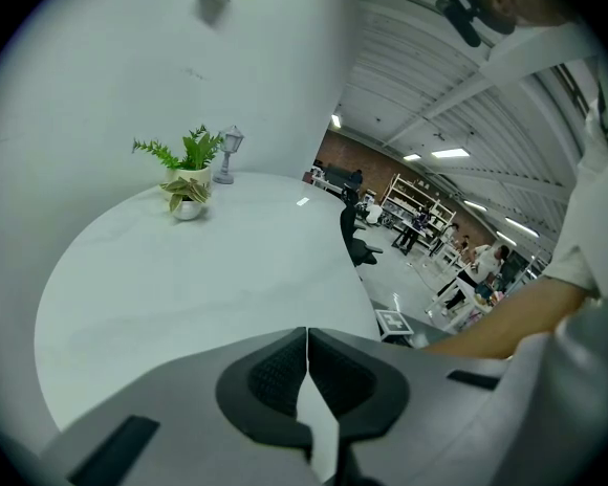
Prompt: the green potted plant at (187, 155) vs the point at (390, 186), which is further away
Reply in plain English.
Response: Of the green potted plant at (187, 155) and the point at (390, 186), the one farther from the camera is the point at (390, 186).

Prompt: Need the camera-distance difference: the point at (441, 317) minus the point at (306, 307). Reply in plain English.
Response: Taking the point at (306, 307) as the reference, the point at (441, 317) is farther away by 1.89 m.

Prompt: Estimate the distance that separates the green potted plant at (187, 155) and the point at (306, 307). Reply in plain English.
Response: distance from the green potted plant at (187, 155) to the point at (306, 307) is roughly 0.42 m

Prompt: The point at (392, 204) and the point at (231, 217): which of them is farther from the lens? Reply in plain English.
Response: Between the point at (392, 204) and the point at (231, 217), the greater distance from the camera belongs to the point at (392, 204).

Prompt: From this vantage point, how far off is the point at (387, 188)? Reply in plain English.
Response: Looking through the camera, the point at (387, 188) is about 4.65 m away.

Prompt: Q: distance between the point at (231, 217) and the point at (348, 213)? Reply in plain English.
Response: Going straight from the point at (231, 217) to the point at (348, 213) covers 1.46 m.

